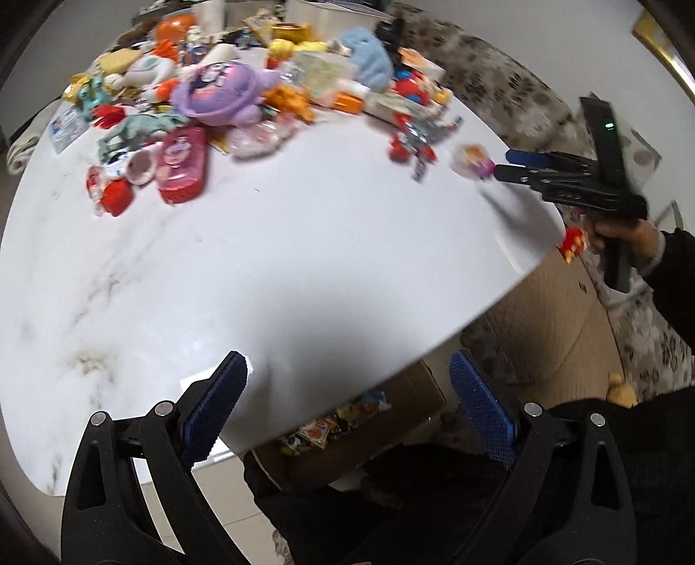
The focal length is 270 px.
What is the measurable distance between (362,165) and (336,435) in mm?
714

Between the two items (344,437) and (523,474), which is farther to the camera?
(344,437)

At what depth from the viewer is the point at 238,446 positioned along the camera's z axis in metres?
0.124

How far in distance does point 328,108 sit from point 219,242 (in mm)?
215

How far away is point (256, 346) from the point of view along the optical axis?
0.151 metres

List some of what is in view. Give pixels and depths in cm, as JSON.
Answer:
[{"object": "cardboard box", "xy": [417, 404], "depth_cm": 62.4}]

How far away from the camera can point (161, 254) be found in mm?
156

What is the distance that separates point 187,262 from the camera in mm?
160

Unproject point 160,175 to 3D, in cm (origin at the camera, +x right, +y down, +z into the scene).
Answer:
(-14.5, -8.2, 15.6)

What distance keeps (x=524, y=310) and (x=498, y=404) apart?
34.78 inches

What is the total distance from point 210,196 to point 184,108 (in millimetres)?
93

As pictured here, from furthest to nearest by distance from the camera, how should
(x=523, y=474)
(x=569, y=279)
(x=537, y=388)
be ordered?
1. (x=569, y=279)
2. (x=537, y=388)
3. (x=523, y=474)

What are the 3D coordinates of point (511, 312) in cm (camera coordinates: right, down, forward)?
(55.9, 10.1, 79.3)

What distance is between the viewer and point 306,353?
0.516 feet

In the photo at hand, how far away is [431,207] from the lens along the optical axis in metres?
0.237

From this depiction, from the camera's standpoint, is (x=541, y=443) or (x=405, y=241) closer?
(x=541, y=443)

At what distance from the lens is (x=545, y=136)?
2.907ft

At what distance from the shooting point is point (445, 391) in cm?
95.1
